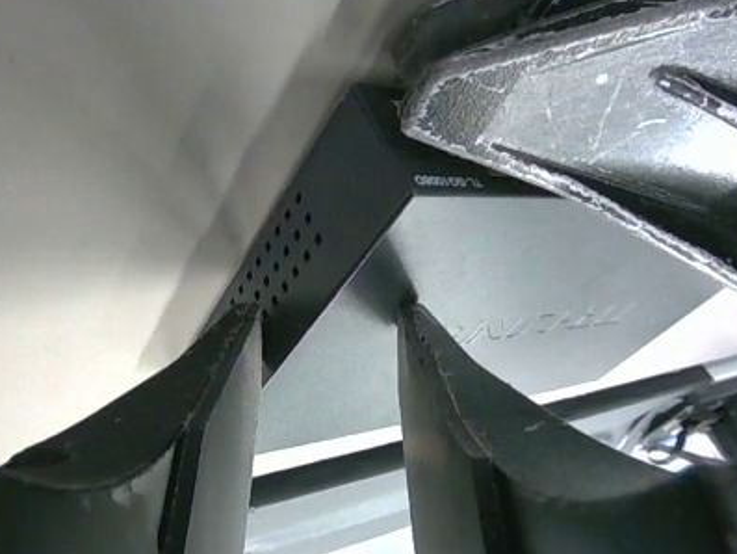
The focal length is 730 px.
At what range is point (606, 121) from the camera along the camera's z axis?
0.374 ft

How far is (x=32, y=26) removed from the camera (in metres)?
0.09

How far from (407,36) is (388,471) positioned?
0.939 ft

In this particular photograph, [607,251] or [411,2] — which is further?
[607,251]

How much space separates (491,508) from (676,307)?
0.17 m

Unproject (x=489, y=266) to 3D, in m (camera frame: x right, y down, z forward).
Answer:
(0.024, -0.002, 0.149)

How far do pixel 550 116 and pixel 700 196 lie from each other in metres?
0.04

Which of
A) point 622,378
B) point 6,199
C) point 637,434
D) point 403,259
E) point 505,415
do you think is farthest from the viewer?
point 637,434

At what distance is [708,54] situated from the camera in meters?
0.10

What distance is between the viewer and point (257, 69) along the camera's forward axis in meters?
0.11

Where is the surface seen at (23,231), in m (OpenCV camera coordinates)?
(-0.059, -0.008, 0.120)

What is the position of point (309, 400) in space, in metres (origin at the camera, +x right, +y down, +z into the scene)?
(-0.014, 0.028, 0.165)

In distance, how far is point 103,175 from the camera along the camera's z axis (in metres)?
0.12

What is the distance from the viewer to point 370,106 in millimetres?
124

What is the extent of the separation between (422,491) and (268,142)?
0.211 feet

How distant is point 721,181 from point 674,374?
1.362ft

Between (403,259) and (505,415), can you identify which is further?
(403,259)

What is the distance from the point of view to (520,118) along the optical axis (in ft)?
0.37

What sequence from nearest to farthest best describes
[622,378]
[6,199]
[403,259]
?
[6,199], [403,259], [622,378]

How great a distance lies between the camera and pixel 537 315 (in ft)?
0.59

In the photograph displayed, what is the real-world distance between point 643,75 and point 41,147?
0.09 metres

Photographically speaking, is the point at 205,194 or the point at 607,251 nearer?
the point at 205,194

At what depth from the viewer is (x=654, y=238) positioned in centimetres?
12.6
